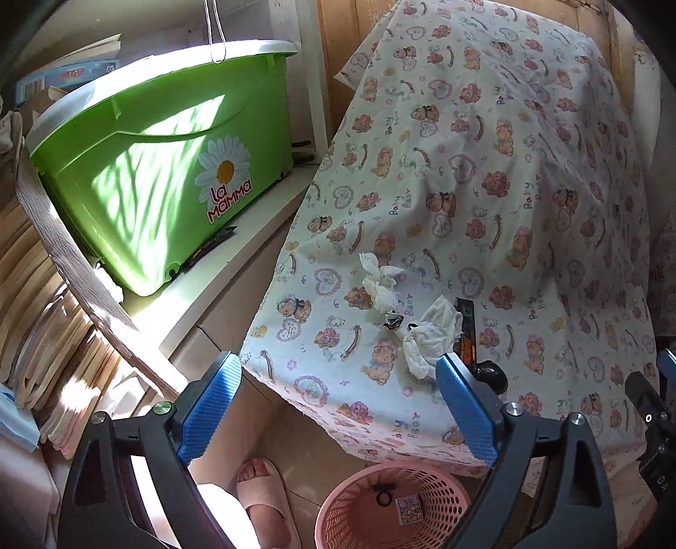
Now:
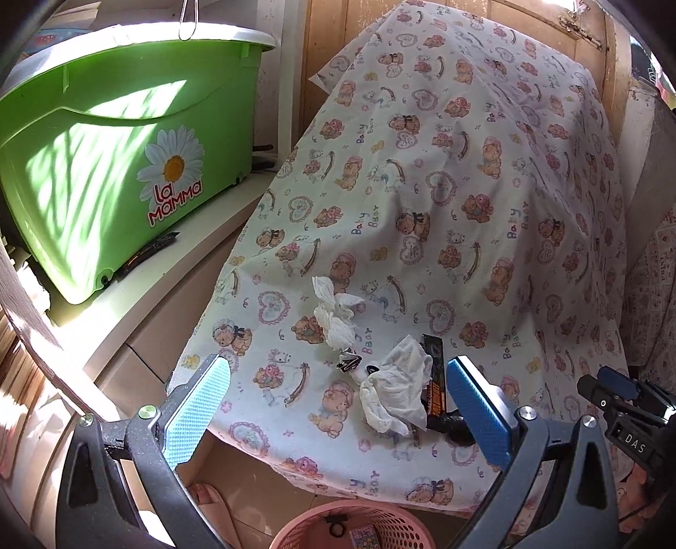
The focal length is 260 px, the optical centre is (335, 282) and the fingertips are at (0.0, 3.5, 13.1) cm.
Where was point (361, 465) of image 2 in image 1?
[404, 407]
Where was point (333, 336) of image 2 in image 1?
[379, 301]
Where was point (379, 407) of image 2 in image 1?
[419, 356]
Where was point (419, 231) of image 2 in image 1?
[447, 208]
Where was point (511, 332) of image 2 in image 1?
[536, 295]
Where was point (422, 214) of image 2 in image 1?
[448, 193]
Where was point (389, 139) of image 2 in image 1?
[414, 129]
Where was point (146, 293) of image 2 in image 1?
[212, 280]
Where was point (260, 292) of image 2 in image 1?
[315, 270]
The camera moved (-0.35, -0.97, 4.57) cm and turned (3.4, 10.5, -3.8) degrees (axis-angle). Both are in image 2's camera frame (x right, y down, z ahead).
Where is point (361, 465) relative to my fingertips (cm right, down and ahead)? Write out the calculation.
Same point in image 1: (404, 407)
Lens distortion: too large to triangulate
Depth: about 15.3 cm
Right of the camera: about 1.8 cm
Down from the camera: about 13.2 cm
From the fingertips = (right, down, depth) - fingertips = (1.8, 13.2, 15.3) - (0.0, 3.5, 13.1) = (1.8, 9.7, 2.2) cm
Would closing now pinch that exact spot? no
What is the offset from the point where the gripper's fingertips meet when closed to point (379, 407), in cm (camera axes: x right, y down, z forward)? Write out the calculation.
Same point in image 1: (419, 356)
Lens distortion: too large to triangulate
Depth: about 17.4 cm
Right of the camera: about 3.2 cm
Down from the camera: about 9.3 cm
From the fingertips = (right, down, depth) - fingertips = (3.2, 9.3, 17.4) - (0.0, 3.5, 13.1) = (3.2, 5.8, 4.3) cm
Would closing now pinch that exact spot? no
